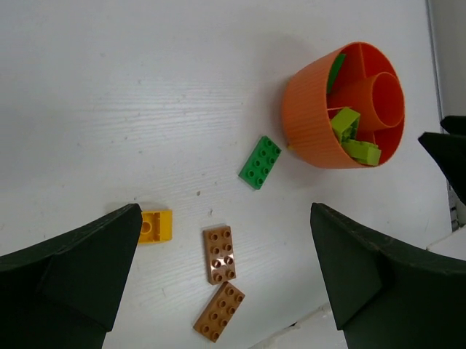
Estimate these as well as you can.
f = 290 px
If a horizontal line sweeps down the photo from its top edge, which would it touch first, the green lego at <255, 172> or the small yellow lego at <156, 229>?
The green lego.
If the green brick at <366, 153> slides right in the image, does the sideways gap between it and the green lego at <255, 172> get smaller?
No.
When the green brick at <366, 153> is dragged toward the photo's centre, which side of it leads, right or left?
Left.
Panning which way, right or left, would bring the small yellow lego at <156, 229> through the centre of the view before it exits?
Left.
